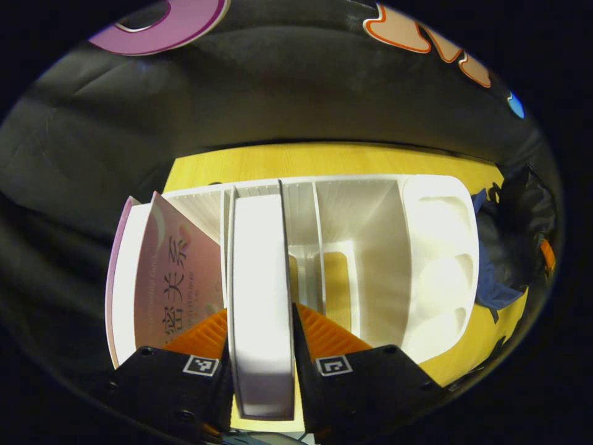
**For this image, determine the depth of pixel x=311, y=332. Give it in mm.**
I'd say 99 mm.

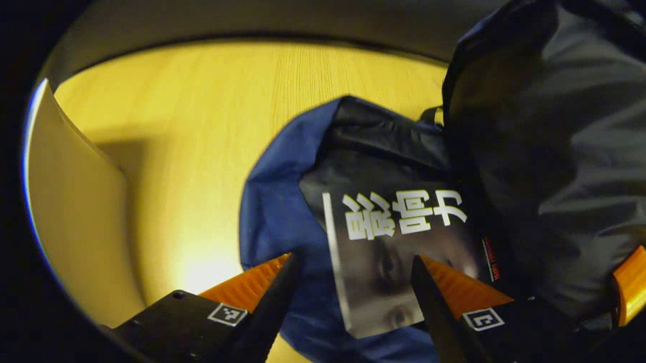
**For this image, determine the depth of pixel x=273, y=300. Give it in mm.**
I'd say 104 mm.

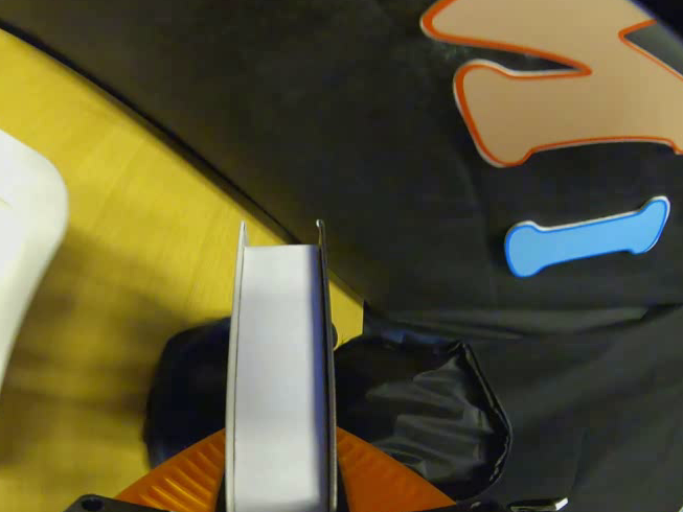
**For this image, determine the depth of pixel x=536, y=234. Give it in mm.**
I'd say 408 mm.

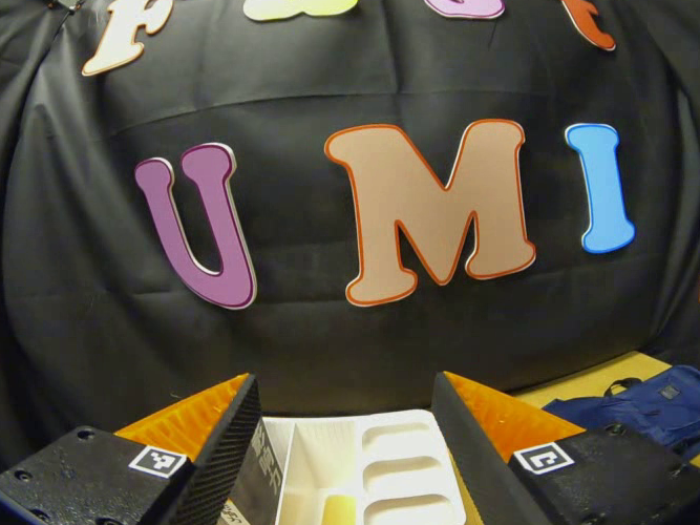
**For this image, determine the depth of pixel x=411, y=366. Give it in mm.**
I'd say 596 mm.

